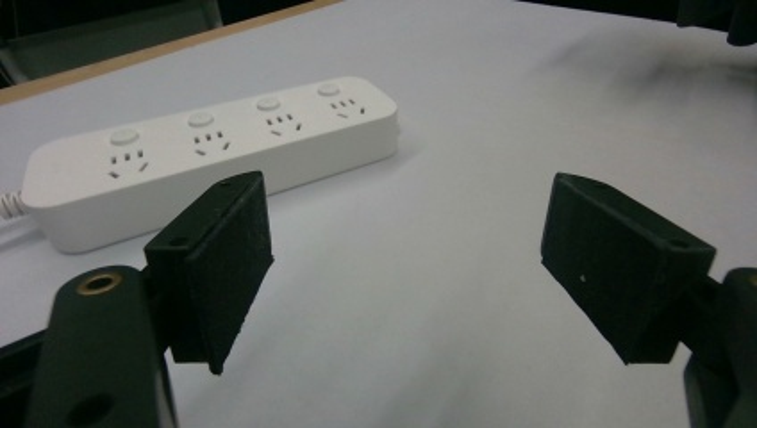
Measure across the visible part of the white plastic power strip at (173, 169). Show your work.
Physical span ≈ 19.3 cm
Endpoints: (27, 206), (395, 114)
Span in the image = √((395 - 27)² + (206 - 114)²) = 379 px
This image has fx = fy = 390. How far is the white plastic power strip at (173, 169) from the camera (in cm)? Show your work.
Distance = focal length × physical span / span in the image = 390 × 19.3 / 379 = 19.9 cm
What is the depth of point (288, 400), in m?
0.142
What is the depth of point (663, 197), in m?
0.227
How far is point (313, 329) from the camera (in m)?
0.164
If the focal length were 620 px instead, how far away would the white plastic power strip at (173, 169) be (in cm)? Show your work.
Distance = focal length × physical span / span in the image = 620 × 19.3 / 379 = 31.6 cm
